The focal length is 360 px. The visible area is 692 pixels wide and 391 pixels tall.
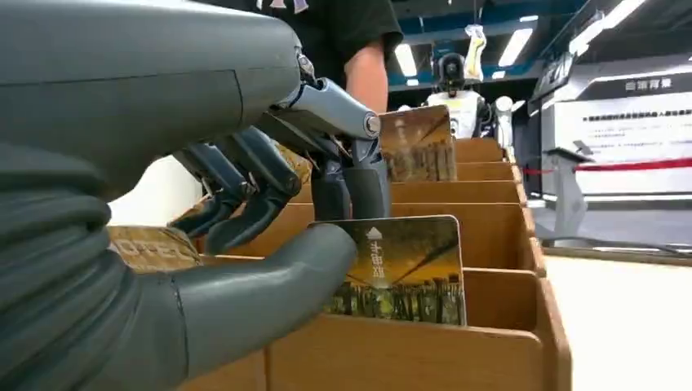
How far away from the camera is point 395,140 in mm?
210

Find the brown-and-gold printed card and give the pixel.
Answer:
(403, 273)

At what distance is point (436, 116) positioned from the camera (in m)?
0.199
